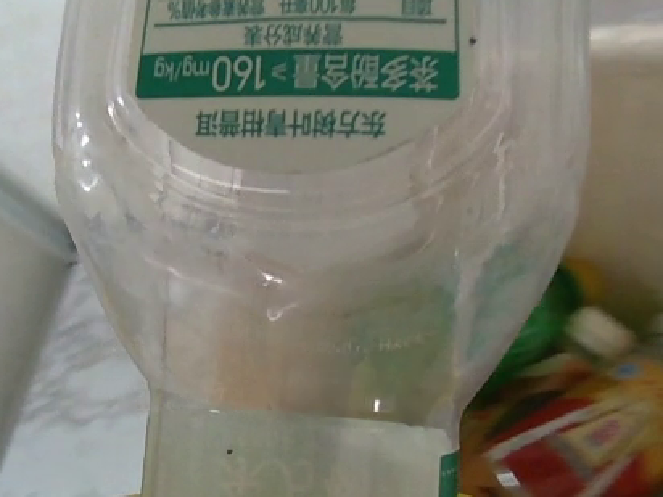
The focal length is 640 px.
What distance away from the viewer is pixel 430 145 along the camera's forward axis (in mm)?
75

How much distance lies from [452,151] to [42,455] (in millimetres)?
752

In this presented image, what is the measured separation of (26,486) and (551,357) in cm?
60.3

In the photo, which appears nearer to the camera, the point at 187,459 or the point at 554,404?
the point at 187,459

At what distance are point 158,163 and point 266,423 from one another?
0.03 metres

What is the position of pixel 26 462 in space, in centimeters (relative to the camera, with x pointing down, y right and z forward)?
(25.0, -35.6, 69.9)

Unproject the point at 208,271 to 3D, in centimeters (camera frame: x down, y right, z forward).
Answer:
(0.3, -1.5, 7.7)

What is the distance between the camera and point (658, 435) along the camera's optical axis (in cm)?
30.1

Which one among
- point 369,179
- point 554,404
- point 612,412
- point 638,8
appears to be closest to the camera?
point 369,179

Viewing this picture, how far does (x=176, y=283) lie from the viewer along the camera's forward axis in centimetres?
7.8

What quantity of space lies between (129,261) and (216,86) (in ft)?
0.08

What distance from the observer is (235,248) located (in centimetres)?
7.6

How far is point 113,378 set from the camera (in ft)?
2.32

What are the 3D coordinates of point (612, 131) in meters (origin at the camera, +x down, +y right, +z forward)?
(-0.055, 0.131, 0.310)

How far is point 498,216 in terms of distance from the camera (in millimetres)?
79

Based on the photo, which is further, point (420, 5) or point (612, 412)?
point (612, 412)

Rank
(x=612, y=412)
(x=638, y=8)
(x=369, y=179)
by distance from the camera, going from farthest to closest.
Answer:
(x=612, y=412), (x=638, y=8), (x=369, y=179)

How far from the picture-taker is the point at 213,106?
0.249 ft

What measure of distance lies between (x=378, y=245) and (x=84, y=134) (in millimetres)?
41

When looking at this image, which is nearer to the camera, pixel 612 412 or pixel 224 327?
pixel 224 327

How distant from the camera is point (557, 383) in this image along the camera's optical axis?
36.0 cm

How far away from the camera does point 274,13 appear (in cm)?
7.8

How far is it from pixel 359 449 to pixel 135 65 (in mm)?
55
